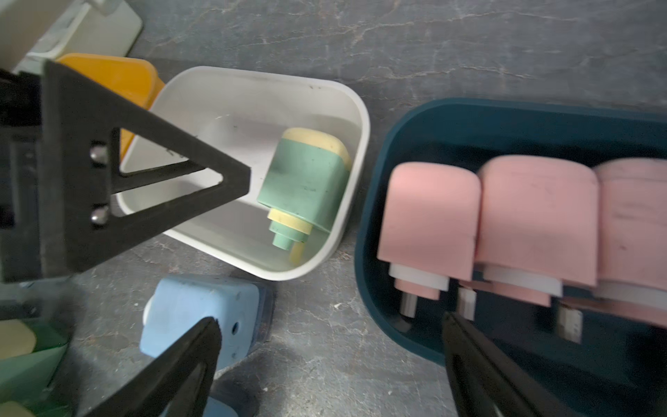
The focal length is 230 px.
### What's the offset between my fingertips and the yellow bin at (128, 75), per axis of my own frame? Roughly is fine. Don't use digits.
twenty-nine centimetres to the left, nine centimetres up and thirty-one centimetres forward

### How far ahead of the fingertips is the teal bin at (605, 375), measured along the gripper's pointing direction? Roughly is fine. Don't use digits.
three centimetres

### What's the sideways correction so the jaws line up with the white bin at (235, 107)? Roughly is fine. Don't use digits.
thirteen centimetres to the left

### What planar nudge makes the fingers point straight at the teal bin at (605, 375)? Roughly is fine. Don't use digits.
nineteen centimetres to the right and eight centimetres down

### From this vantage point, how far off is the white bin at (235, 107)? Roughly is fine. Don't use digits.
thirty-one centimetres

### What vertical correction in the tool frame aligns the tool tip with the white bin at (235, 107)? Roughly is fine. Don't use digits.
five centimetres up

